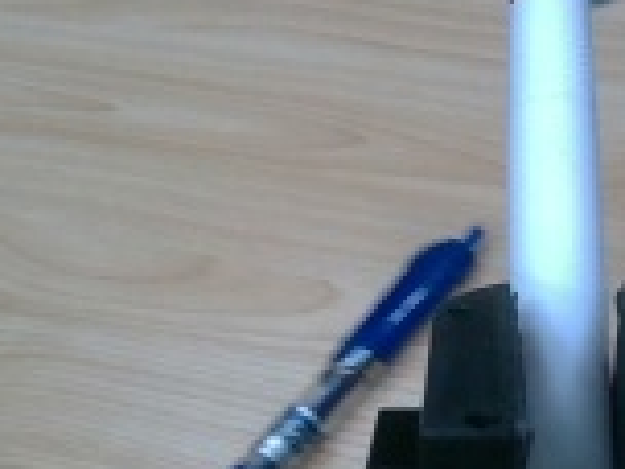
Prompt: Find the distance between the surface at x=606, y=380 and the camera.
A) 61 mm
B) 98 mm
Response: B)

Prompt: does the blue pen near x=298, y=429 exceed 400 mm in distance from the camera
A) No
B) Yes
Response: A)

Prompt: please estimate depth for the surface at x=310, y=413
A) 143 mm
B) 221 mm
Response: B)

Prompt: Along the viewing direction, how far away is the surface at x=314, y=372?
A) 243 mm
B) 452 mm
Response: A)

Prompt: which is nearer, the surface at x=154, y=43 or the surface at x=351, y=306
A) the surface at x=154, y=43
B) the surface at x=351, y=306
Response: B)

